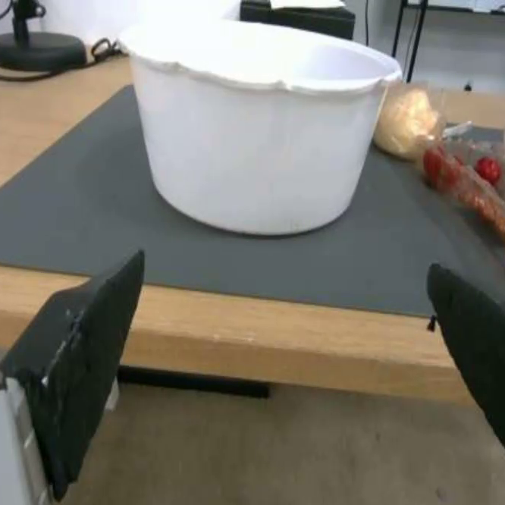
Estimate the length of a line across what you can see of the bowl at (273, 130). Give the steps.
Real span ≈ 18.1 cm
Opposite edges: (134, 89), (365, 158)
Apparent span = sqrt((365 - 134)^2 + (158 - 89)^2) = 241 px
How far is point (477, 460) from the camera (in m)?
1.11
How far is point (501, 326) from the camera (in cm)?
9.3
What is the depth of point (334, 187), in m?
0.29
